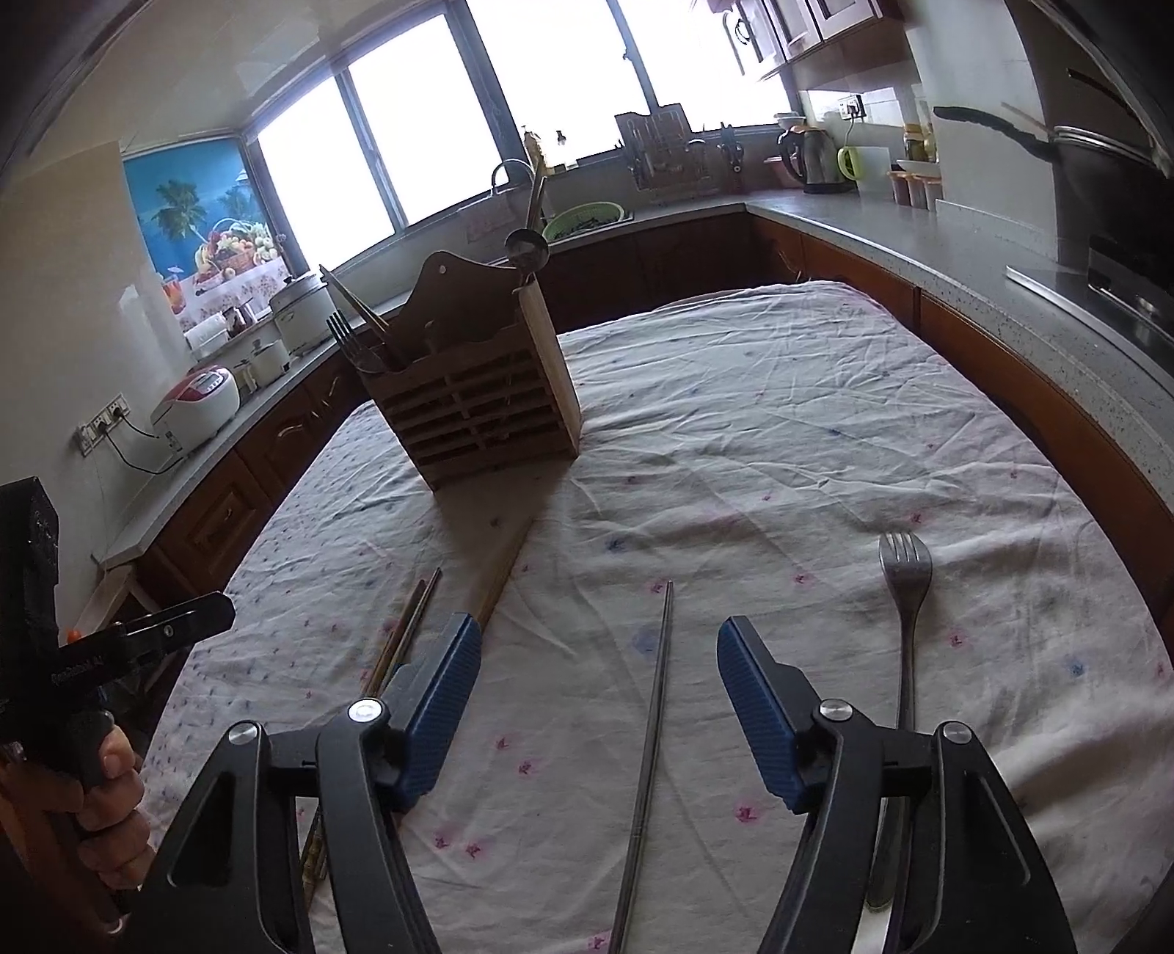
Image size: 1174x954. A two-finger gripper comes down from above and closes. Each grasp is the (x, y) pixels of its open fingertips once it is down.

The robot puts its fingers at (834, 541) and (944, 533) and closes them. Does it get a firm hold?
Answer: No

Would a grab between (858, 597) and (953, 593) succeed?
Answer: Yes

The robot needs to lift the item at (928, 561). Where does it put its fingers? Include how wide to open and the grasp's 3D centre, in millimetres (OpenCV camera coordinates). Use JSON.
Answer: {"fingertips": [[862, 583], [949, 581]], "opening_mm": 49, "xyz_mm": [153, 39, 182]}

